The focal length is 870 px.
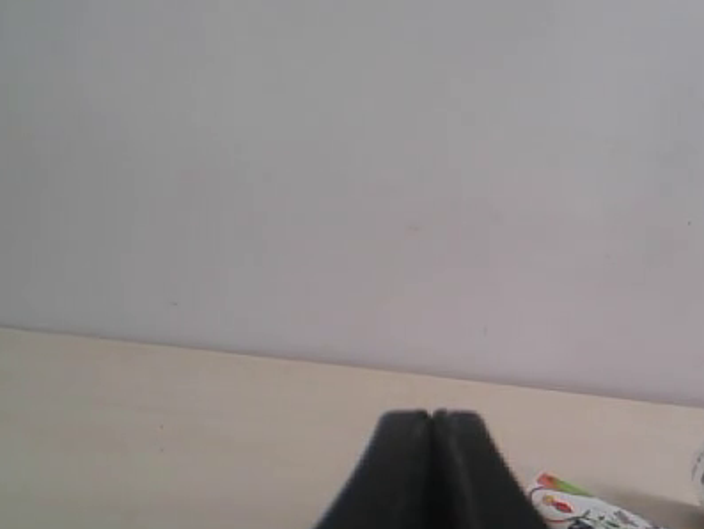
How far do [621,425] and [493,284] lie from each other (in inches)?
6.23

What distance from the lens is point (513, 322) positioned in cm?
72.6

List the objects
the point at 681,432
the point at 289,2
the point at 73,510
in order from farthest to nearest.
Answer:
the point at 681,432, the point at 289,2, the point at 73,510

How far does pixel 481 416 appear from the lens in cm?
68.6

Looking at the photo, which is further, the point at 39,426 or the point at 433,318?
the point at 433,318

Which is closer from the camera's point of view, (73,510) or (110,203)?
(73,510)

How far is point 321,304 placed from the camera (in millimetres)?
711

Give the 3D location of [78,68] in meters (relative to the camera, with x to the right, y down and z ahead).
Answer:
(-0.191, -0.139, 0.636)

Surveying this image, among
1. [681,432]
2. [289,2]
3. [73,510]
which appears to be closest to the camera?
[73,510]

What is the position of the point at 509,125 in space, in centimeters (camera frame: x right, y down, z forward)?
(12.2, -10.8, 66.5)

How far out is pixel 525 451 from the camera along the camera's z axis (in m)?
0.643

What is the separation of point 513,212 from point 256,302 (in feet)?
0.716

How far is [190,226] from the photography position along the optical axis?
26.85 inches

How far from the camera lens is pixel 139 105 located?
2.126 ft

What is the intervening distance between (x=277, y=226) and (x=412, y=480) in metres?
0.596

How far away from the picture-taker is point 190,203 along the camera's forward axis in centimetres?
67.6

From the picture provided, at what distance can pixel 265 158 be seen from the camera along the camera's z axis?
0.666 metres

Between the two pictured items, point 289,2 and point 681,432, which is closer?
point 289,2

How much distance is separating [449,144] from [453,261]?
9.7 centimetres

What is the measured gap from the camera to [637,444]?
688 mm

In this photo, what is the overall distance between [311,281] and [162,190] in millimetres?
133

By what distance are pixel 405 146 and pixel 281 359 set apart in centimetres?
20.4

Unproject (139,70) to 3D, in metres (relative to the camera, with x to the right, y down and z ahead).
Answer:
(-0.151, -0.139, 0.639)
